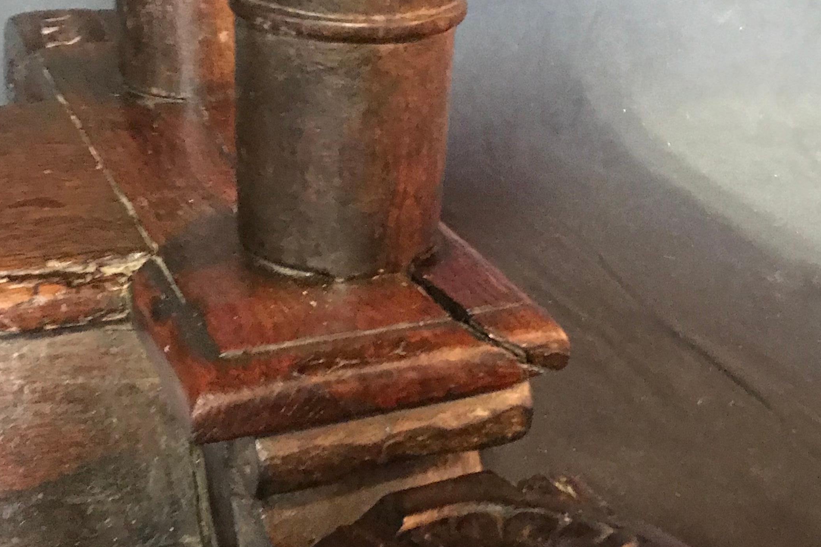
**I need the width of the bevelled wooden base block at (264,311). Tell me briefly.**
12.0 cm, roughly.

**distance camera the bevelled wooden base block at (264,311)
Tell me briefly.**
Roughly 71.5 cm.

